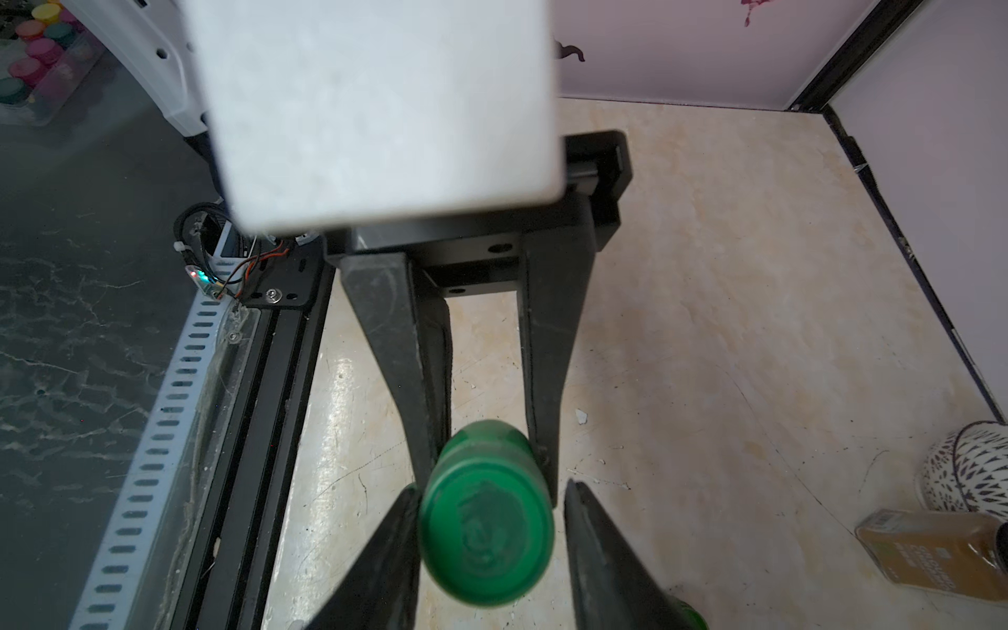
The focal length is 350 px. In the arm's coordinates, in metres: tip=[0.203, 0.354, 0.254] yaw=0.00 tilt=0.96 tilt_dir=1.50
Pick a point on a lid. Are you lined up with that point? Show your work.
Lid: at (485, 539)
Where the gripper would land if lowered straight down: (493, 504)
Error right in the image ≈ -0.003 m
Error up in the image ≈ -0.007 m
Image right, in the arm's axes = (cos(yaw), sin(yaw)) = (cos(0.00), sin(0.00)) = (1.000, 0.000)
Image up, in the arm's axes = (-sin(yaw), cos(yaw)) = (0.000, 1.000)
Move = error right * image right + error up * image up = -0.003 * (1.000, 0.000) + (-0.007) * (0.000, 1.000) = (-0.003, -0.007) m
Goal = tip + move = (0.203, 0.354) + (-0.003, -0.007) = (0.200, 0.347) m
Length of the move = sqrt((-0.003)^2 + (-0.007)^2) = 0.008 m
Lined up (within 0.02 m)? 0.008 < 0.02, so yes
